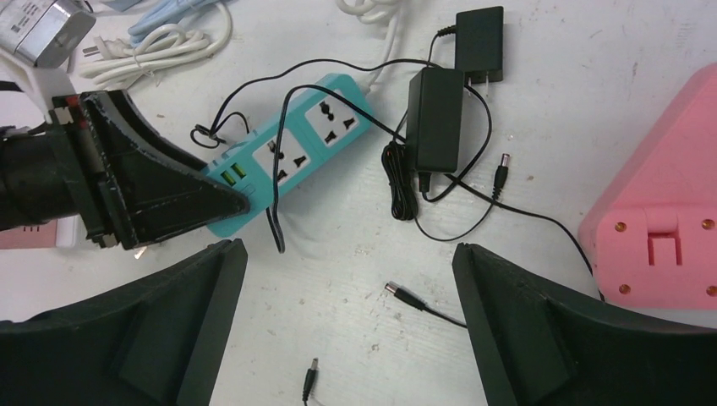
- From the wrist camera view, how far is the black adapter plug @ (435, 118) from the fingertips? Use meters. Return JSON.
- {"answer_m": 0.158}
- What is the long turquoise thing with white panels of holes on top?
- A power strip
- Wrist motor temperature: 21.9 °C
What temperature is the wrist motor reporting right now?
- The wrist motor is reporting 21.9 °C.
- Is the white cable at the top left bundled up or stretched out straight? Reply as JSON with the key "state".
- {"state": "bundled up"}
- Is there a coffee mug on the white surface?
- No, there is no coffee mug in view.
